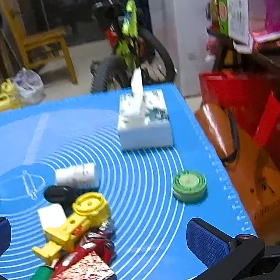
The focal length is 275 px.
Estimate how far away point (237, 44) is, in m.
0.870
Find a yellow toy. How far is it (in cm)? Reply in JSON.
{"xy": [77, 225], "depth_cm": 31.9}
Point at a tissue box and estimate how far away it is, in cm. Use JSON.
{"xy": [145, 123], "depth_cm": 44.6}
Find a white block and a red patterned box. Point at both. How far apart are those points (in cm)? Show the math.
White block: pixel (51, 216), depth ≈ 35.4 cm
Red patterned box: pixel (80, 277), depth ≈ 23.8 cm
Offset in the image plane ≈ 5.8 cm
Depth offset = 35.4 − 23.8 = 11.6 cm
Total distance = √(offset in the image plane² + depth offset²) = √(5.8² + 11.6²) = 13.0 cm
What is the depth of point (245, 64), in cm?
111.0
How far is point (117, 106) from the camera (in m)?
0.634
